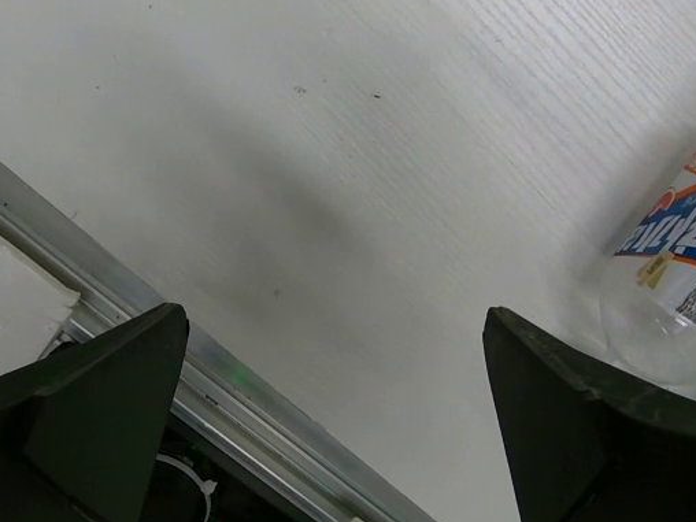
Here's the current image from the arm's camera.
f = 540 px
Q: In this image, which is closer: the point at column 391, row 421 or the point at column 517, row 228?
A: The point at column 517, row 228.
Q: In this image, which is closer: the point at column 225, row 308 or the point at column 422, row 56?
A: The point at column 422, row 56.
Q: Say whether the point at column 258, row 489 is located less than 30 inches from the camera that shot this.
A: Yes.
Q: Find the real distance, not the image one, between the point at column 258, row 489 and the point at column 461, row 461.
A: 4.9 inches.
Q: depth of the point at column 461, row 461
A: 12.3 inches.
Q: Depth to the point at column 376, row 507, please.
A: 13.1 inches.
